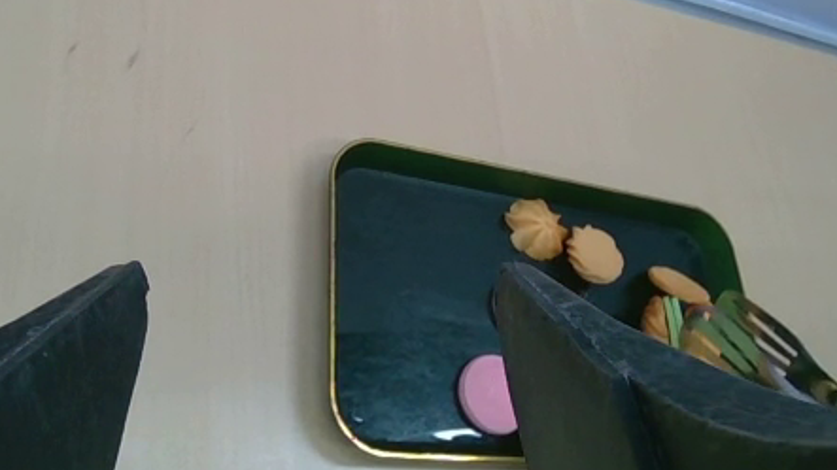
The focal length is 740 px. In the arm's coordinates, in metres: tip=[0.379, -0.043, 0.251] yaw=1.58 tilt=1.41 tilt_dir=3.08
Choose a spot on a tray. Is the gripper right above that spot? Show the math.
Tray: pixel (422, 246)
Spot straight below the gripper: (144, 461)
Gap right in the picture ≈ 0.148 m
Gap up in the picture ≈ 0.132 m
Picture right, in the arm's axes = (cos(yaw), sin(yaw)) = (cos(1.58), sin(1.58)) = (-0.009, 1.000)
Picture up, in the arm's axes = (-sin(yaw), cos(yaw)) = (-1.000, -0.009)
Move = gap right * picture right + gap up * picture up = 0.148 * (-0.009, 1.000) + 0.132 * (-1.000, -0.009) = (-0.133, 0.147) m
New position = tip + move = (0.379, -0.043) + (-0.133, 0.147) = (0.246, 0.104) m
Length of the move = sqrt((-0.133)^2 + 0.147^2) = 0.198 m
Lined up (within 0.02 m)? 0.198 >= 0.02, so no
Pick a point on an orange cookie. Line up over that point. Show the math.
Orange cookie: pixel (669, 280)
Spot straight below the gripper: (144, 461)
Gap right in the picture ≈ 0.328 m
Gap up in the picture ≈ 0.131 m
Picture right, in the arm's axes = (cos(yaw), sin(yaw)) = (cos(1.58), sin(1.58)) = (-0.009, 1.000)
Picture up, in the arm's axes = (-sin(yaw), cos(yaw)) = (-1.000, -0.009)
Move = gap right * picture right + gap up * picture up = 0.328 * (-0.009, 1.000) + 0.131 * (-1.000, -0.009) = (-0.134, 0.327) m
New position = tip + move = (0.379, -0.043) + (-0.134, 0.327) = (0.245, 0.284) m
Length of the move = sqrt((-0.134)^2 + 0.327^2) = 0.353 m
Lined up already (within 0.02 m)? 0.353 >= 0.02, so no
